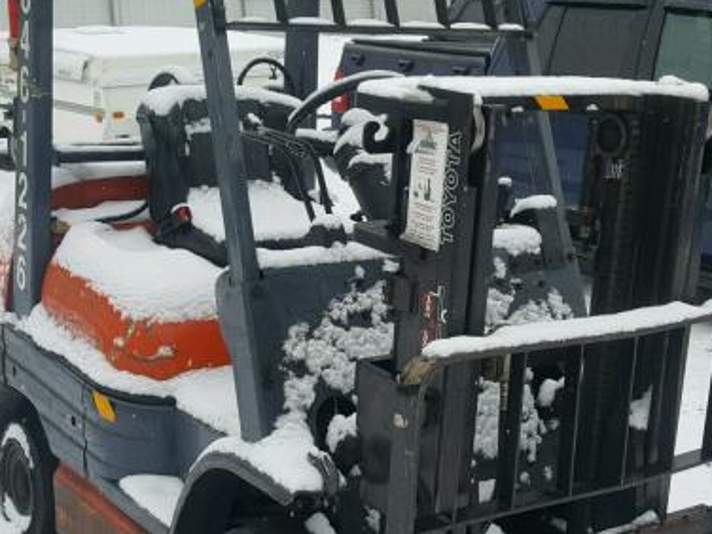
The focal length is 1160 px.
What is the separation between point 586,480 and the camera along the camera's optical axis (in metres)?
3.12

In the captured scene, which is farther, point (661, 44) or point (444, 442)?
point (661, 44)

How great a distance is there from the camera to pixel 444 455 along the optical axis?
2769 mm

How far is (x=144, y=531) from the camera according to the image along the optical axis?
3.79 meters

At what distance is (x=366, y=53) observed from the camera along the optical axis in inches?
364

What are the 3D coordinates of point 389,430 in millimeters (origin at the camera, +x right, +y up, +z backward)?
(79, -393, -2776)

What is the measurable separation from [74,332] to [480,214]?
6.46 ft

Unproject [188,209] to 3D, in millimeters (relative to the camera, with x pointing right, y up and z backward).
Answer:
(-620, 213, -4282)

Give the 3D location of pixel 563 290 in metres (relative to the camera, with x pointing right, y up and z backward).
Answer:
(0.66, -0.08, -3.73)

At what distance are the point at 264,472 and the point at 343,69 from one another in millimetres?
6689

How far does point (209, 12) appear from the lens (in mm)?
3190

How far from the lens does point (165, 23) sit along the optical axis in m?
23.9

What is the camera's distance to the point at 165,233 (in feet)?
14.3

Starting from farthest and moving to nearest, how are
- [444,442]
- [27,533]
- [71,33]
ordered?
[71,33], [27,533], [444,442]

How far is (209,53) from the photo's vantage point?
10.6 feet

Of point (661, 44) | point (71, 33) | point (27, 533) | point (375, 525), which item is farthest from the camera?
point (71, 33)

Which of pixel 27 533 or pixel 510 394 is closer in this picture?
pixel 510 394

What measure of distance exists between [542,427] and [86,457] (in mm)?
1688

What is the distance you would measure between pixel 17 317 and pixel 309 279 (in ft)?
5.65

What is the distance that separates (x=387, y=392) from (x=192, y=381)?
116 cm

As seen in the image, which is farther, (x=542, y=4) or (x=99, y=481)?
(x=542, y=4)

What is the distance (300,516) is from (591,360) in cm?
92

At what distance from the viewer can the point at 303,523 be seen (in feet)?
10.6
